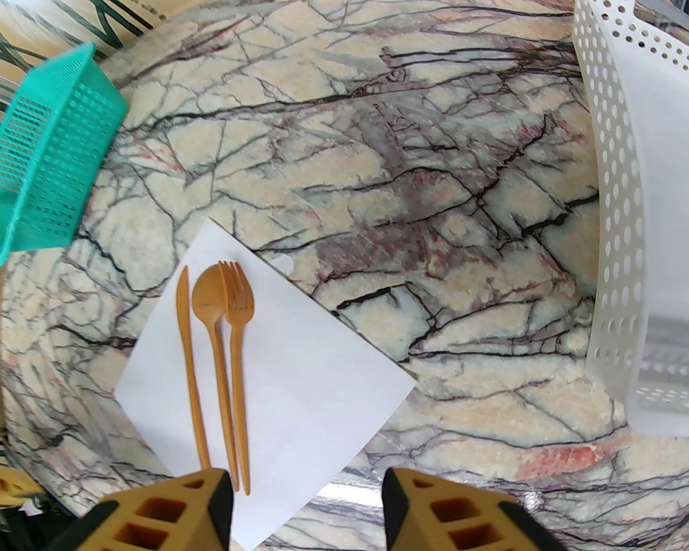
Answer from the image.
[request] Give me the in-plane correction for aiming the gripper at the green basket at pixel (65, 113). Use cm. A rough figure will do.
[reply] Left: 25 cm; up: 11 cm.
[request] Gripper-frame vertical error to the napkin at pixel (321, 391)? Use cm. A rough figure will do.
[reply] Down: 8 cm.
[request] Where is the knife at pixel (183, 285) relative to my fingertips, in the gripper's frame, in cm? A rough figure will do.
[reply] Left: 11 cm; down: 5 cm; forward: 19 cm.
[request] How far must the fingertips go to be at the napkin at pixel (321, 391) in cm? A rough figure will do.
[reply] 14 cm.
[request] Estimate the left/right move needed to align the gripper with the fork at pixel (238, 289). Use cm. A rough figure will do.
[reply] Left: 5 cm.
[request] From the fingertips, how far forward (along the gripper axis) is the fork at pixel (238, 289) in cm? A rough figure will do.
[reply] 16 cm.
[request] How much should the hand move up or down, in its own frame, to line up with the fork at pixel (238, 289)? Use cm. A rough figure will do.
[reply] Down: 4 cm.
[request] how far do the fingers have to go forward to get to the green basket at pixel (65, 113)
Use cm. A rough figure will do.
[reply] 26 cm.
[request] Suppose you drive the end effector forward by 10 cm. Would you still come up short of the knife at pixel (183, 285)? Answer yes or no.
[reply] Yes.
